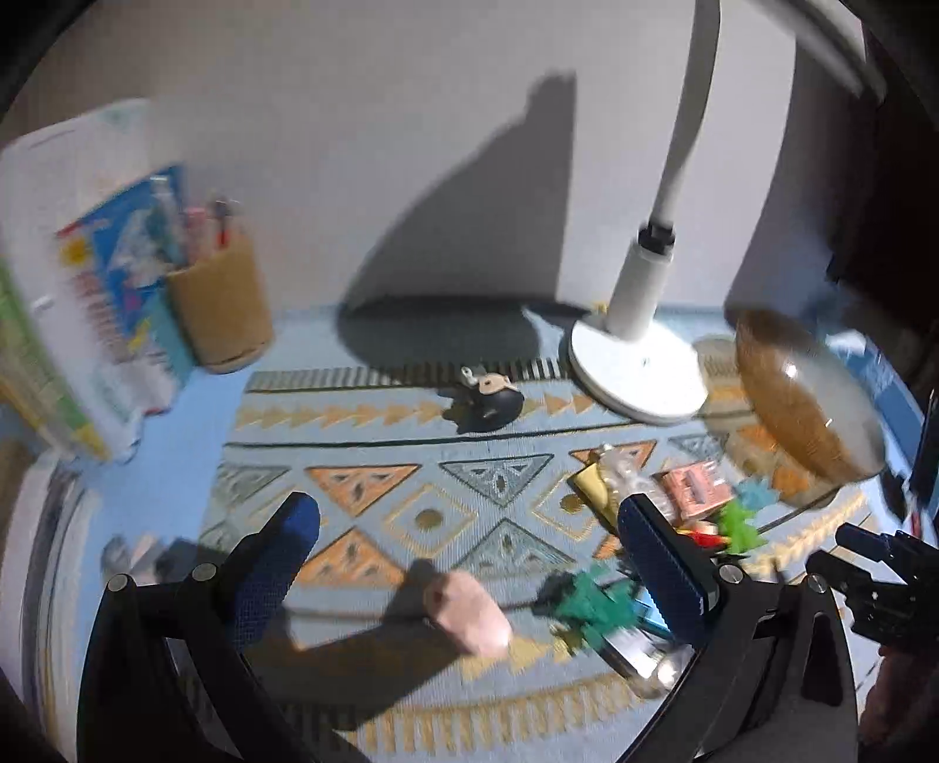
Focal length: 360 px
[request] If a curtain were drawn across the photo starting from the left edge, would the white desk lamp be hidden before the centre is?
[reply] No
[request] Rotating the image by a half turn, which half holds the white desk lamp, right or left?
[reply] Left
